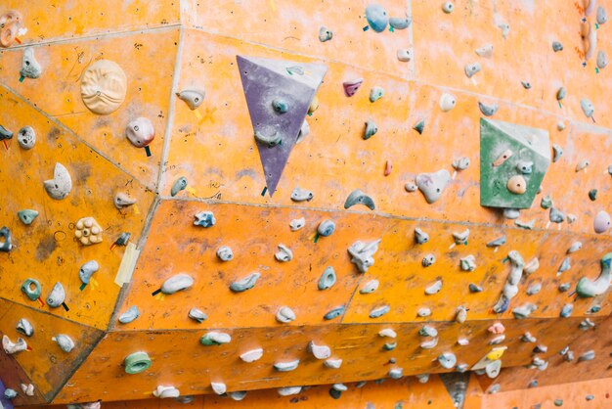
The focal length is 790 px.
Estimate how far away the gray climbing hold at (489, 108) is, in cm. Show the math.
Endpoints: (478, 107), (498, 107)
Physical size ≈ 8.9 cm
Apparent size = 498 - 478 = 20 px
Depth = focal length × physical size / apparent size = 790 × 8.9 / 20 = 351.6 cm
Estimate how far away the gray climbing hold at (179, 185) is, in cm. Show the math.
Endpoints: (170, 193), (187, 179)
Physical size ≈ 7.8 cm
Apparent size = √((187 - 170)² + (193 - 179)²) = 22 px
Depth = focal length × physical size / apparent size = 790 × 7.8 / 22 = 280.1 cm
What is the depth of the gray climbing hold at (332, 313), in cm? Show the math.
Endpoints: (323, 318), (344, 307)
Physical size ≈ 10.9 cm
Apparent size = √((344 - 323)² + (318 - 307)²) = 24 px
Depth = focal length × physical size / apparent size = 790 × 10.9 / 24 = 358.8 cm
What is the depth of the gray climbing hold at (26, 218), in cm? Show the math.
Endpoints: (17, 214), (38, 214)
Physical size ≈ 8.2 cm
Apparent size = 38 - 17 = 21 px
Depth = focal length × physical size / apparent size = 790 × 8.2 / 21 = 308.5 cm
